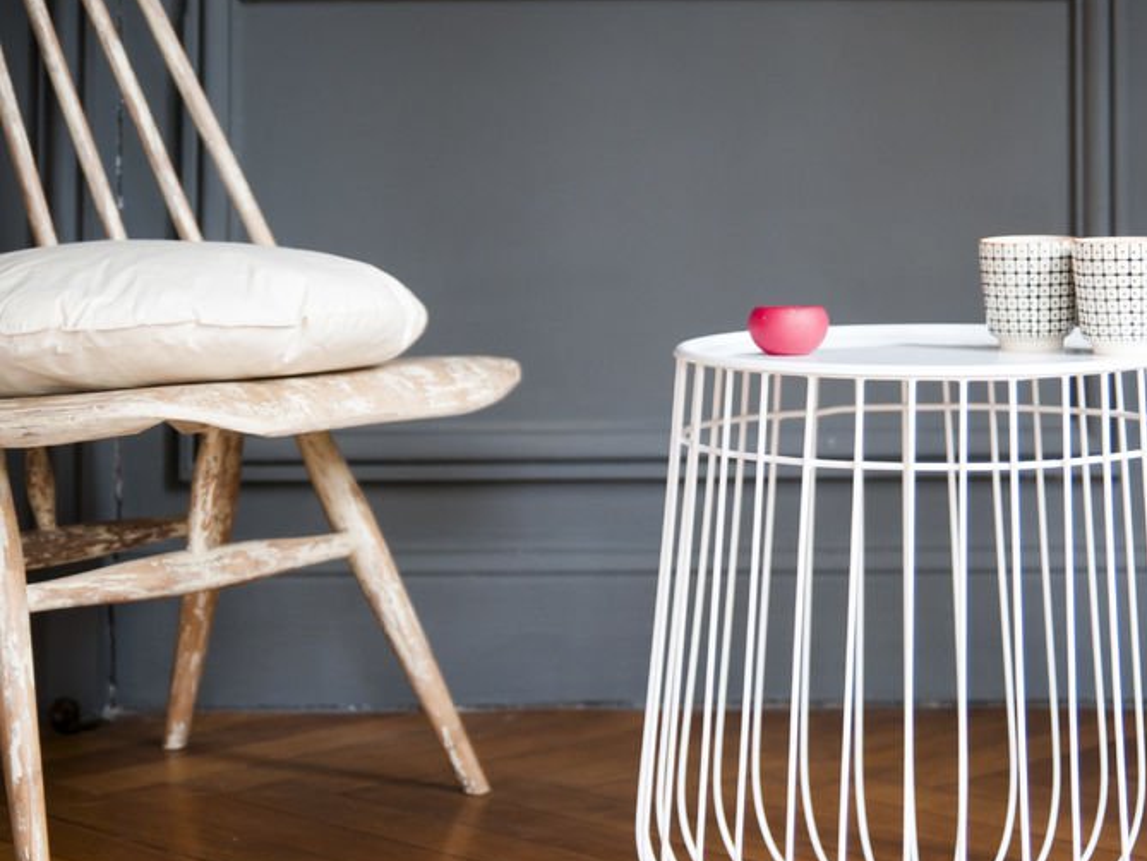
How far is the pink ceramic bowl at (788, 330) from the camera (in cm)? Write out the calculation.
Edge pixels: (747, 328), (829, 328)
Physical span ≈ 6.3 cm
Span in pixels = 829 - 747 = 82 px
Focal length ≈ 3860 px
Depth = focal length × physical span / span in pixels = 3860 × 6.3 / 82 = 296.6 cm
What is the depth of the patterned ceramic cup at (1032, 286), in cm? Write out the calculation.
Edge pixels: (1026, 234), (1026, 352)
Physical span ≈ 9.1 cm
Span in pixels = 352 - 234 = 118 px
Depth = focal length × physical span / span in pixels = 3860 × 9.1 / 118 = 297.7 cm
